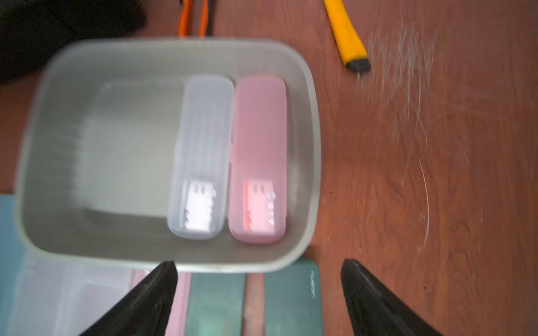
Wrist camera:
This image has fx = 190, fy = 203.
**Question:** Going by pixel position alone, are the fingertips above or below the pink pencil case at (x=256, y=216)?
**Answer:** Below

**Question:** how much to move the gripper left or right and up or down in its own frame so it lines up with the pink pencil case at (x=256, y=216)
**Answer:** 0.008m to the left, 0.067m down

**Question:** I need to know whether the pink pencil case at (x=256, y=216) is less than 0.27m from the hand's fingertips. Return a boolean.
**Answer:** True

